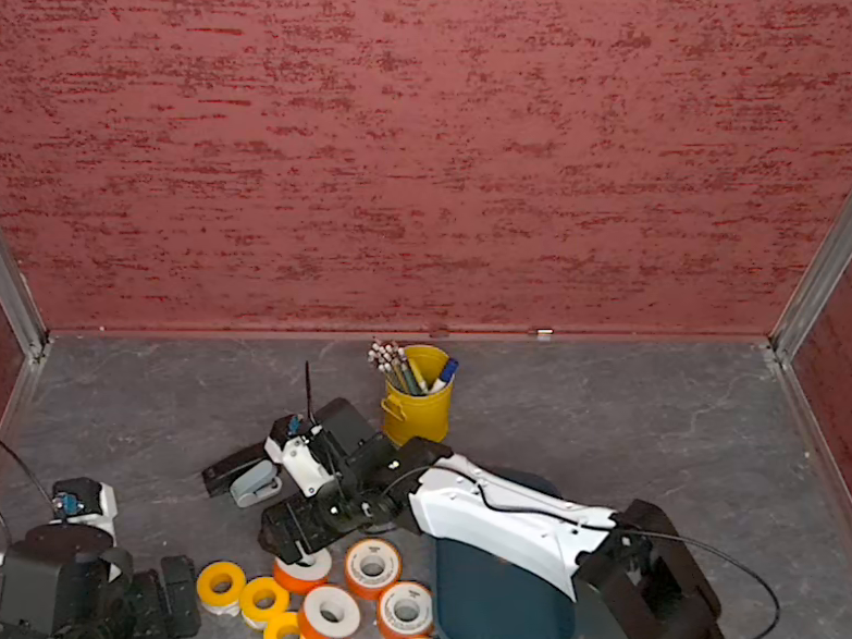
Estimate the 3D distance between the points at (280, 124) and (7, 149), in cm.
36.0
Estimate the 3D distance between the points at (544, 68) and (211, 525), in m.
0.69
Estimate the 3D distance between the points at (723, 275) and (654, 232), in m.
0.15
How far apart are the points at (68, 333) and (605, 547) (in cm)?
96.9
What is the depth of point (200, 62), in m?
0.92
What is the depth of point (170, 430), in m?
1.12
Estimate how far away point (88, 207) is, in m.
1.09
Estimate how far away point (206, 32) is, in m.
0.89
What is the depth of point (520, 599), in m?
0.95
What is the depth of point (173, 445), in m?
1.10
